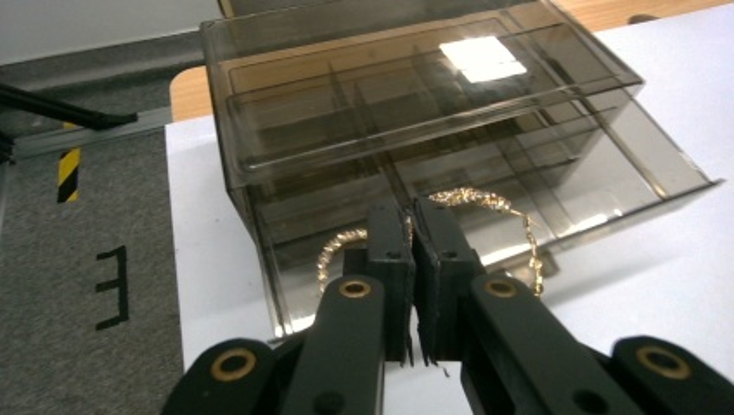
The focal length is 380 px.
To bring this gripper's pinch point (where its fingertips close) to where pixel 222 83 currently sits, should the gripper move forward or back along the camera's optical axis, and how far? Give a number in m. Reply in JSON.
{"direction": "forward", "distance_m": 0.099}

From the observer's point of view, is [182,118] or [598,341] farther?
[182,118]

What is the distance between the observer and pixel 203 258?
0.263m

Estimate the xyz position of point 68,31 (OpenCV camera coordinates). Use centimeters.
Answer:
(-96.7, -57.0, 120.6)

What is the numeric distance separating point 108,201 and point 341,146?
1.105 metres

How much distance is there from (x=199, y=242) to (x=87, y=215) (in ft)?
3.219

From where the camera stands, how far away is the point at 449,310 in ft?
0.261

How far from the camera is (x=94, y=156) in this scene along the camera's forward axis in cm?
111.4

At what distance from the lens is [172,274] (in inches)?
36.49

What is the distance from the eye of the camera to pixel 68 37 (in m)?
1.219

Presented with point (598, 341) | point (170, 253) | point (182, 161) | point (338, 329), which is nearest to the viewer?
point (338, 329)

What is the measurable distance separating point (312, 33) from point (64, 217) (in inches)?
43.56

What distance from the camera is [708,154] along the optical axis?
12.65 inches

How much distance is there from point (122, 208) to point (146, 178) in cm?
10.6

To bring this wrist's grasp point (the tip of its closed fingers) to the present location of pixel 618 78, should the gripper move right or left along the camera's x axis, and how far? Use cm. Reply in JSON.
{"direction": "right", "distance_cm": 13.7}

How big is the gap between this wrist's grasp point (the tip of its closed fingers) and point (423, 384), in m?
0.151

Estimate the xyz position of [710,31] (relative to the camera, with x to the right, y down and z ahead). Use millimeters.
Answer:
(376, -193, 410)

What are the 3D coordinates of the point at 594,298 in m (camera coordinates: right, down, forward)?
(0.155, 0.062, 0.254)

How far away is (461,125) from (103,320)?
3.265ft

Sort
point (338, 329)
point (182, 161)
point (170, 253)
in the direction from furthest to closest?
point (170, 253)
point (182, 161)
point (338, 329)

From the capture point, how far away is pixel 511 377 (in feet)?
0.182

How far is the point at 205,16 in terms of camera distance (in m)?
1.289

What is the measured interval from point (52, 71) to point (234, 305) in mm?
1505

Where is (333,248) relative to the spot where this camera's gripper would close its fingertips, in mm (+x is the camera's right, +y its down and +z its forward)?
(-27, 13, 75)

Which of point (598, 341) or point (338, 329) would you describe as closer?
point (338, 329)

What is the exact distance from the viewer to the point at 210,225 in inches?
10.87
